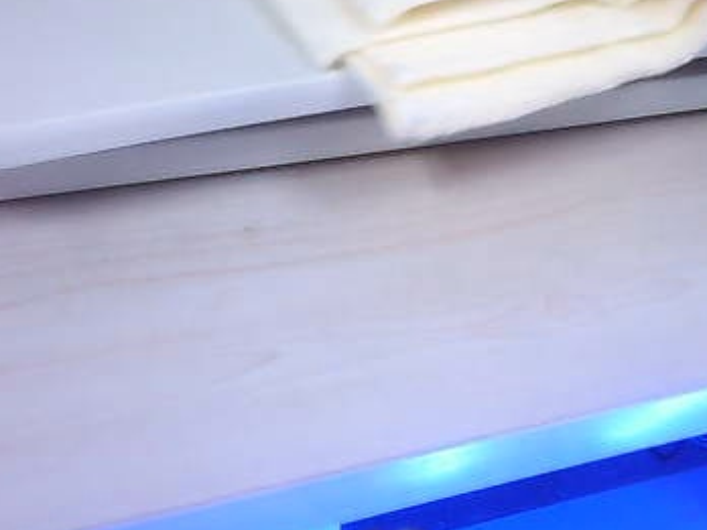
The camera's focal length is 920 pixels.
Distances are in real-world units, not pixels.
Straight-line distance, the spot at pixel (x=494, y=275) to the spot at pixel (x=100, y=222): 15 centimetres.
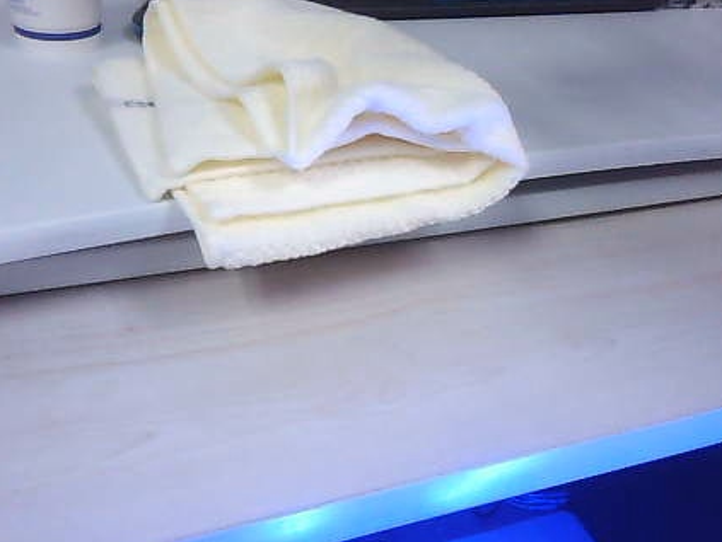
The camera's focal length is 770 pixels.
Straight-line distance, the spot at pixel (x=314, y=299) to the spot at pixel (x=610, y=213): 22 centimetres.
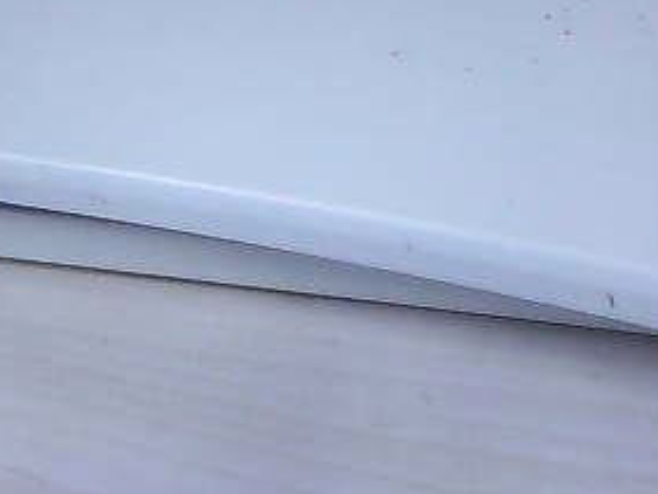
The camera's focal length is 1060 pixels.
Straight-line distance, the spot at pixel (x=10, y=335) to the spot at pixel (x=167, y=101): 8 centimetres.
